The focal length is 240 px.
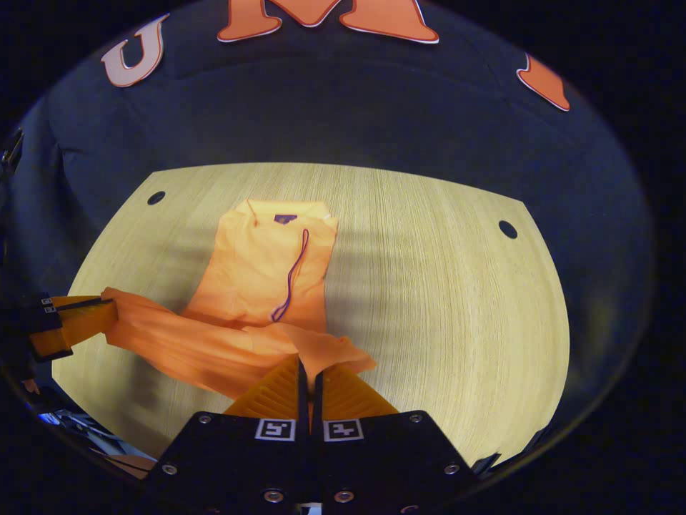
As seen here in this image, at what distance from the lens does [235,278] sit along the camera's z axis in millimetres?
315

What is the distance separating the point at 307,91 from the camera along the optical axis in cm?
31.8

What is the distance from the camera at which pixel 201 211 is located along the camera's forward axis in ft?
1.362

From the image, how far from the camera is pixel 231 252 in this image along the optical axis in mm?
346

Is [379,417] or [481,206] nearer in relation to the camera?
[379,417]

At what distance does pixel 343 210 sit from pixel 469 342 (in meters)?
0.347

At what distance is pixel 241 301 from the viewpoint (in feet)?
0.963

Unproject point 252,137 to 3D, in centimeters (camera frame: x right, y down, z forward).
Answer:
(-18.8, -30.7, 41.6)

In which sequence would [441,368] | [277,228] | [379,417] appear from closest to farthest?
[379,417]
[441,368]
[277,228]

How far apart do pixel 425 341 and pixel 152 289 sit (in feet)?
1.480

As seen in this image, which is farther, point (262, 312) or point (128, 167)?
point (128, 167)

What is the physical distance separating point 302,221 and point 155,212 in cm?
38.0

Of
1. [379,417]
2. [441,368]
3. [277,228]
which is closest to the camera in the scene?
[379,417]

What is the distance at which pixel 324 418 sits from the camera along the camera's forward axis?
0.244 feet

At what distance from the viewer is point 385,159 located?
47.2 cm

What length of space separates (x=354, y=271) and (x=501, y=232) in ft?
1.221

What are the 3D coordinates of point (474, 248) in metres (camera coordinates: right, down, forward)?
(0.263, -0.021, 0.404)

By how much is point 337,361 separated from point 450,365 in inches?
9.44

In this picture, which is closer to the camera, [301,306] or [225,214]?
[301,306]

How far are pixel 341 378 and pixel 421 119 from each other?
0.471m

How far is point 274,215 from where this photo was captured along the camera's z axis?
15.86 inches

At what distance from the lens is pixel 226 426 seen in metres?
0.053

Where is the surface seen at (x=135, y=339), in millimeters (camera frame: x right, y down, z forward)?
(-193, 89, 136)
